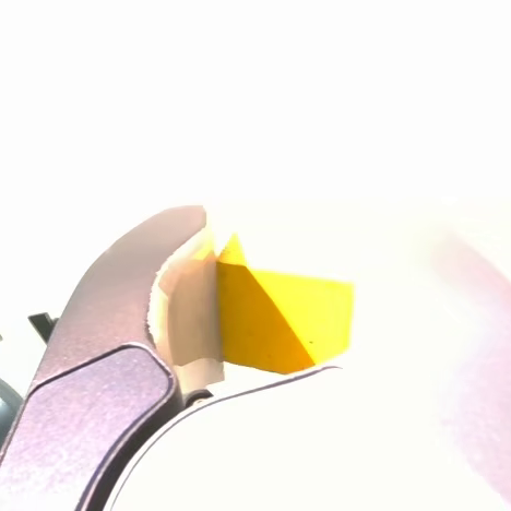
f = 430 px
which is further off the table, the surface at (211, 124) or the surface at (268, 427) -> The surface at (268, 427)
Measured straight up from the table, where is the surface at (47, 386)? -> ~0.131 m
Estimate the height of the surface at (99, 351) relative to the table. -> ~0.123 m
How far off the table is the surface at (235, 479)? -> ~0.138 m
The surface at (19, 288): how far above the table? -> ~0.000 m
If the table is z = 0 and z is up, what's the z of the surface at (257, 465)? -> ~0.136 m
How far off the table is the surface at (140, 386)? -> ~0.128 m
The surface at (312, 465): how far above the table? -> ~0.134 m
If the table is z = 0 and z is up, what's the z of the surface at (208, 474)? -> ~0.138 m
